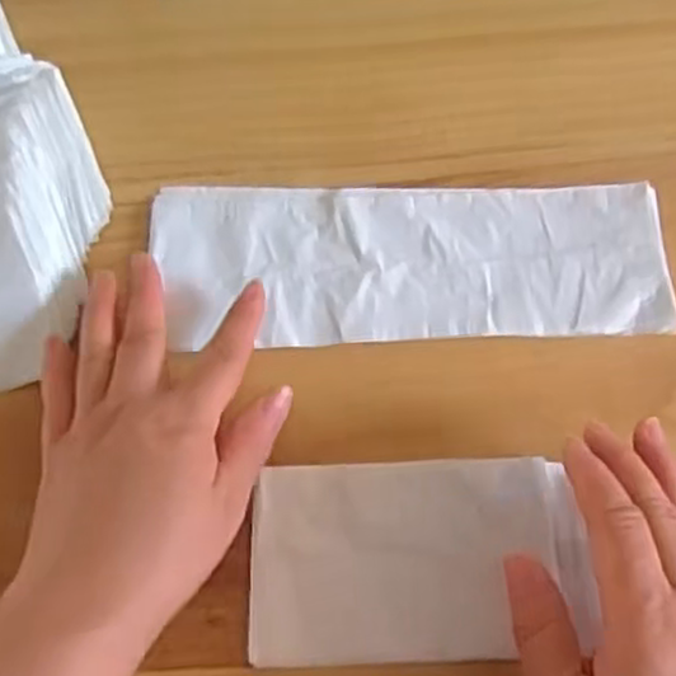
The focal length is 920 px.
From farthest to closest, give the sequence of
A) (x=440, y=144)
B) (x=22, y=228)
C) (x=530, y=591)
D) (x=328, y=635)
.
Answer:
(x=440, y=144) → (x=22, y=228) → (x=328, y=635) → (x=530, y=591)

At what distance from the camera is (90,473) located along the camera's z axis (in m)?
0.361

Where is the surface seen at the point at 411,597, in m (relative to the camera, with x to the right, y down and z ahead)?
(0.031, 0.107, 0.391)

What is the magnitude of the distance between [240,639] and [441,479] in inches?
4.14

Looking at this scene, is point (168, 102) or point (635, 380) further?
point (168, 102)

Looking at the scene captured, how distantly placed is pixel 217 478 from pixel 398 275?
0.454 feet

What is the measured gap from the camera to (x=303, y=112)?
0.494 meters

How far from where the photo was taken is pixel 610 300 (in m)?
0.439

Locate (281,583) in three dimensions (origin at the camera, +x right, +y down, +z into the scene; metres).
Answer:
(-0.023, 0.101, 0.394)

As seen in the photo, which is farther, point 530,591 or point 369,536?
point 369,536

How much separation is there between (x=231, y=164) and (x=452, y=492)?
208 mm

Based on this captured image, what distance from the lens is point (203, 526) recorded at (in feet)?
1.184

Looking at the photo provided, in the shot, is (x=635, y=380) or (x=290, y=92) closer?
(x=635, y=380)

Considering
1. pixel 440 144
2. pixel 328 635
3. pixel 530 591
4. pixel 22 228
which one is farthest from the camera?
pixel 440 144

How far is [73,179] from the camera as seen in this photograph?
17.90 inches

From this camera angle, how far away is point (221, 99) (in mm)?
499

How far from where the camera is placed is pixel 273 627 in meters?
0.388

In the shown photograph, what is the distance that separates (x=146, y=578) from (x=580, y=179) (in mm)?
284

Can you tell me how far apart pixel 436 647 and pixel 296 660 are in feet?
0.186

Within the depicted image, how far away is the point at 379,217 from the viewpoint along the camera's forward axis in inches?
18.15

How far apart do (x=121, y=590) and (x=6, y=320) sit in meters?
0.159

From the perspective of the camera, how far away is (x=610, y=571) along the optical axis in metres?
0.321

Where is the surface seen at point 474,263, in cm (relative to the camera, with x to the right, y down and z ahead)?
(6.7, -3.7, 45.0)
